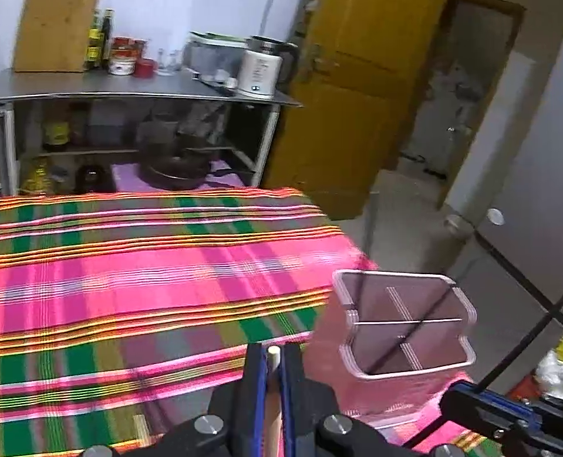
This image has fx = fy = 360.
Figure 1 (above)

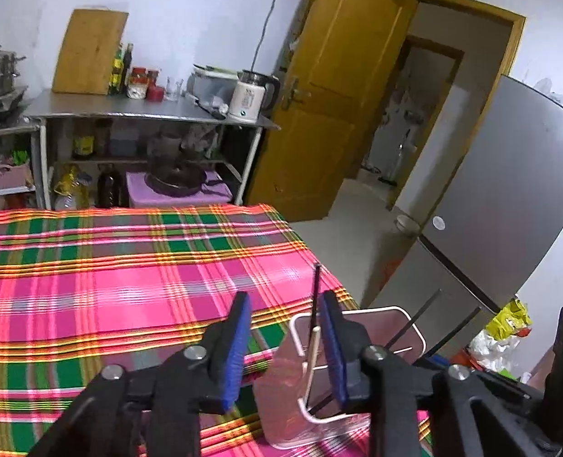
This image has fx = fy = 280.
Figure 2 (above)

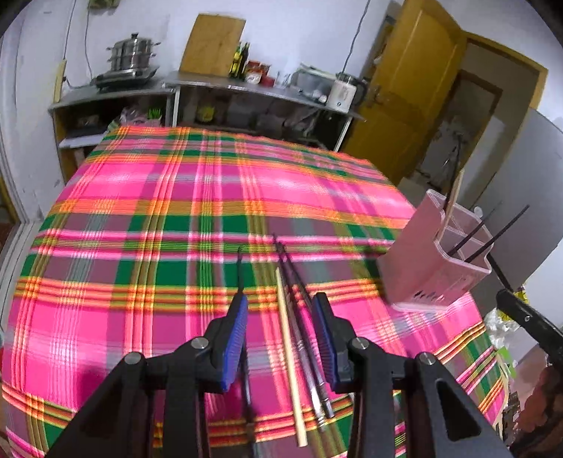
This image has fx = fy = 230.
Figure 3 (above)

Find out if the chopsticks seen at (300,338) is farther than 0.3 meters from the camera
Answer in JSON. {"value": false}
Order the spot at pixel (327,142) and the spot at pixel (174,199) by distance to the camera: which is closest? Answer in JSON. {"value": "spot at pixel (174,199)"}
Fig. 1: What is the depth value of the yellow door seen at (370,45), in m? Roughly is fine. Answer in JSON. {"value_m": 1.6}
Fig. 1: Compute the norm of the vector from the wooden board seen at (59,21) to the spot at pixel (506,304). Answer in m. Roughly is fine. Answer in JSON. {"value_m": 1.9}
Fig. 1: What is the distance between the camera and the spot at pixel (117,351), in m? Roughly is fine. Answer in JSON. {"value_m": 0.3}
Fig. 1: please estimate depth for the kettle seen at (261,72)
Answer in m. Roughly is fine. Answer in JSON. {"value_m": 1.3}
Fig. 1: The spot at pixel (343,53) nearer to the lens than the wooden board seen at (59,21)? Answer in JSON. {"value": false}
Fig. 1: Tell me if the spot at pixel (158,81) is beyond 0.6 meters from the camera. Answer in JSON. {"value": true}
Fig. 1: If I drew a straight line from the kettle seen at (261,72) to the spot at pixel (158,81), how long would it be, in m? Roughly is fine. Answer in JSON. {"value_m": 0.4}
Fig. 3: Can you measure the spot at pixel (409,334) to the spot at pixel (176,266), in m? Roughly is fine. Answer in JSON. {"value_m": 0.3}
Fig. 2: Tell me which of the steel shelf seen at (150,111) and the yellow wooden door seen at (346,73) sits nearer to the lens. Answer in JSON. {"value": "steel shelf"}
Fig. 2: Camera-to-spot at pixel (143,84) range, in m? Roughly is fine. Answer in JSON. {"value_m": 1.1}
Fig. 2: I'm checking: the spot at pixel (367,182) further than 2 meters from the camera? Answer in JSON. {"value": true}
